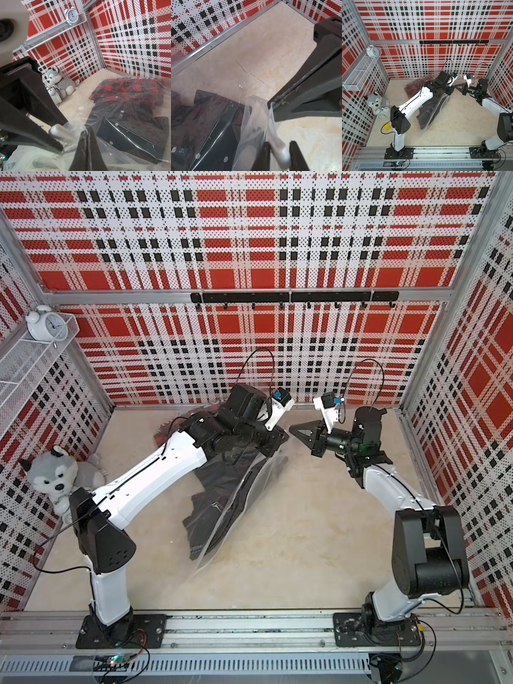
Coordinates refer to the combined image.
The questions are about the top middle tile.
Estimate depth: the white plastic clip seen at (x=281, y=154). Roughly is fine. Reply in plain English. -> Estimated at 8 centimeters.
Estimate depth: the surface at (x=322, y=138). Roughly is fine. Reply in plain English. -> Estimated at 33 centimeters.
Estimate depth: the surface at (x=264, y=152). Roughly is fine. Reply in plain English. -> Estimated at 8 centimeters.
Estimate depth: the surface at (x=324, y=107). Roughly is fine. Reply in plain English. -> Estimated at 10 centimeters.
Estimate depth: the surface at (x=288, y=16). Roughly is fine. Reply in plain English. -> Estimated at 51 centimeters.
